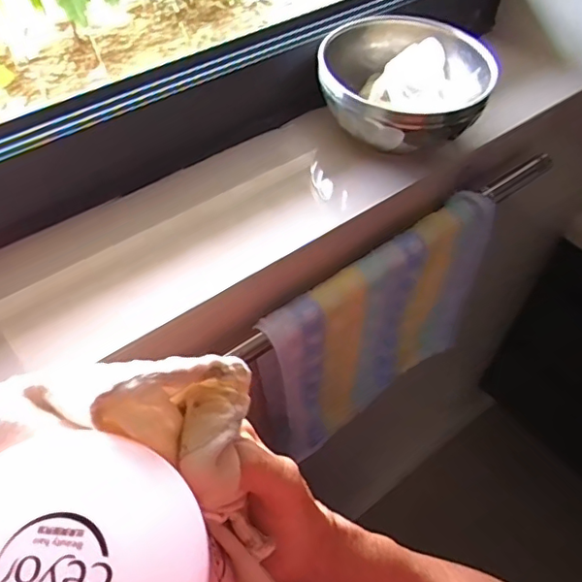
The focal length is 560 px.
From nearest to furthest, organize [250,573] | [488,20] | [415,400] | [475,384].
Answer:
[250,573], [488,20], [475,384], [415,400]

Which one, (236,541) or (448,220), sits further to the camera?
(448,220)

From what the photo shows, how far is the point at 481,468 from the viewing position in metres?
1.291

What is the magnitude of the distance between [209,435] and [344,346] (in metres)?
0.264

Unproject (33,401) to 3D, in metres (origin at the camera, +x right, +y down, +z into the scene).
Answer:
(-0.111, 0.048, 0.239)

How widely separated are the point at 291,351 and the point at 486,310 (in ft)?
2.354

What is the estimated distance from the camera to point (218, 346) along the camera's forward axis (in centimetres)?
60.5

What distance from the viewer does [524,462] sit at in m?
1.191

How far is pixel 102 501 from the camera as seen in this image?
0.642ft

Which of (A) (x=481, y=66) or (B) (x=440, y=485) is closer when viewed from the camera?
(A) (x=481, y=66)

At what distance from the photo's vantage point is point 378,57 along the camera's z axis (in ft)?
1.583

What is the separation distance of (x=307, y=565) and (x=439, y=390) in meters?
1.012

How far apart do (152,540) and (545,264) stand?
0.814 metres

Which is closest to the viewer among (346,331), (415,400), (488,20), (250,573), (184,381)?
(184,381)

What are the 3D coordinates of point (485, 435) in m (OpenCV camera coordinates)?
(0.438, 0.326, 1.228)

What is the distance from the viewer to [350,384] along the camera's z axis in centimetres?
53.6

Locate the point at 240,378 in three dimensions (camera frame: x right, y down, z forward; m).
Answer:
(-0.022, 0.038, 0.237)

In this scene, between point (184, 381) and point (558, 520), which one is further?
point (558, 520)

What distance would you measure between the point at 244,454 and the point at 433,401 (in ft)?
3.631

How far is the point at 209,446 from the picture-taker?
21.8cm

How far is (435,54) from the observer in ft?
1.435

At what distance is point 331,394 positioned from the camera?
511 mm

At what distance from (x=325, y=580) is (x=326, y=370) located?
0.206m
